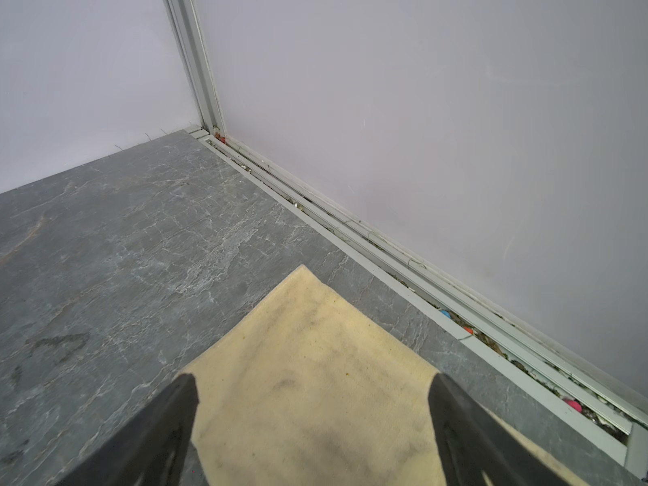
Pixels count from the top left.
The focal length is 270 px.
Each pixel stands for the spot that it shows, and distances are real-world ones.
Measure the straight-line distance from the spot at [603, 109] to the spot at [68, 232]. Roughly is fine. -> roughly 47 centimeters
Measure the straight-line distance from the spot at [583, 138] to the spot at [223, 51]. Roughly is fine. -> roughly 44 centimeters
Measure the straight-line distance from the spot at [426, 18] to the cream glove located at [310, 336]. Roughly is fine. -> roughly 24 centimeters
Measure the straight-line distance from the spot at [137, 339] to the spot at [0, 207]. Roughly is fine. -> roughly 30 centimeters
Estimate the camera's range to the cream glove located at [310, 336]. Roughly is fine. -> About 21 centimeters.
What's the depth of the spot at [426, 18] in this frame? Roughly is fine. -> The spot at [426, 18] sits about 20 centimeters away.
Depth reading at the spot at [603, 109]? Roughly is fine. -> Close to 16 centimeters.
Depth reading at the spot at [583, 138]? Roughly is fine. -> The spot at [583, 138] sits about 17 centimeters away.
